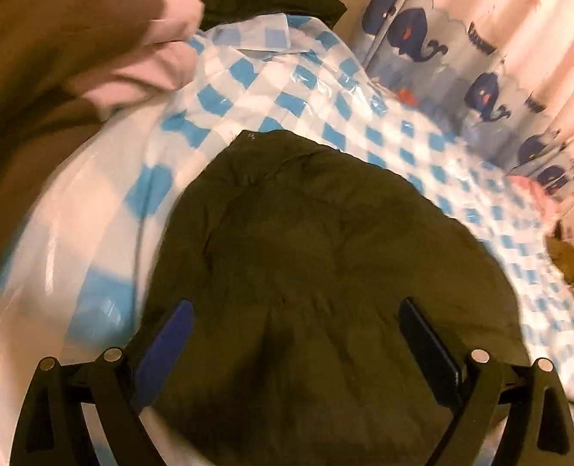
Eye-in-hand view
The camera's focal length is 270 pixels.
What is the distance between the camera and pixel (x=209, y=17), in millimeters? 410 mm
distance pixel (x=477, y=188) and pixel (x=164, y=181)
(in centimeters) 87.7 cm
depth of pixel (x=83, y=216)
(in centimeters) 13.6 cm
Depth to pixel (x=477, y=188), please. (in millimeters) 694 mm
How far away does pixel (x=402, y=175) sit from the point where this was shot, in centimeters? 54.2 cm
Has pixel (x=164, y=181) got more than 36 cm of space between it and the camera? No
